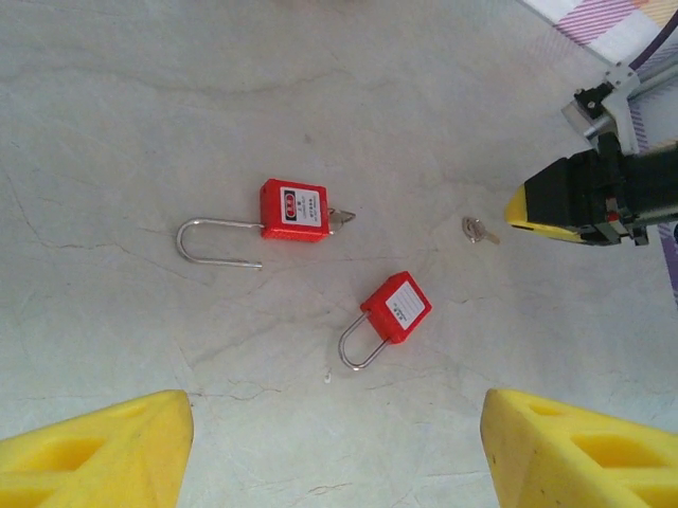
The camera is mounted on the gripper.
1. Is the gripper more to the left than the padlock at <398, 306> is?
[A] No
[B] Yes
[B] Yes
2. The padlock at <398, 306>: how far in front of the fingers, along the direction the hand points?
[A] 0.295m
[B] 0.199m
[B] 0.199m
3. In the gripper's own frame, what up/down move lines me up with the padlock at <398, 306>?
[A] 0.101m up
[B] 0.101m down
[B] 0.101m down
